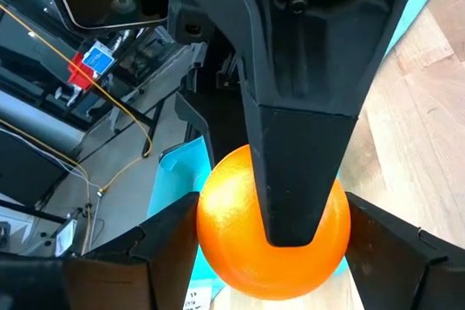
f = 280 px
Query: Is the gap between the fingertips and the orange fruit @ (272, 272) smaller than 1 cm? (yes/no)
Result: No.
